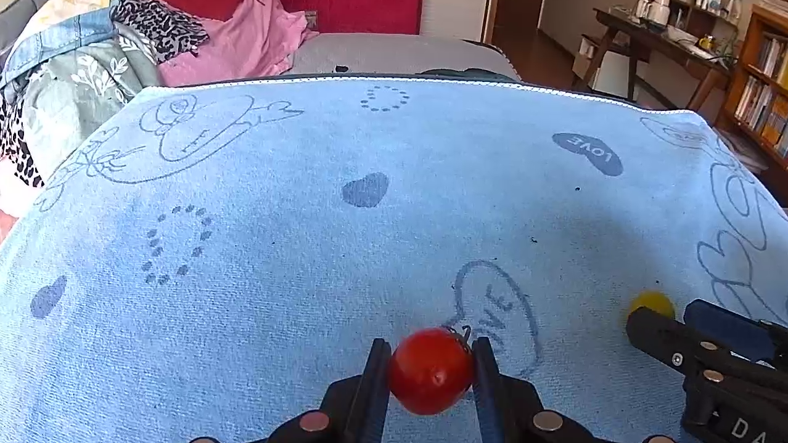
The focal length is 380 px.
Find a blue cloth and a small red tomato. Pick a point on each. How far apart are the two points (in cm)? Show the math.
Blue cloth: pixel (217, 259), depth ≈ 19.1 cm
Small red tomato: pixel (429, 375), depth ≈ 10.6 cm
Gap in the image plane ≈ 12.5 cm
Depth gap = 19.1 - 10.6 = 8.5 cm
Distance = √(gap in the image plane² + depth gap²) = √(12.5² + 8.5²) = 15.1 cm
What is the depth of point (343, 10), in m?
2.36
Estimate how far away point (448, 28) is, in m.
2.80
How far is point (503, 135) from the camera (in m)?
0.33
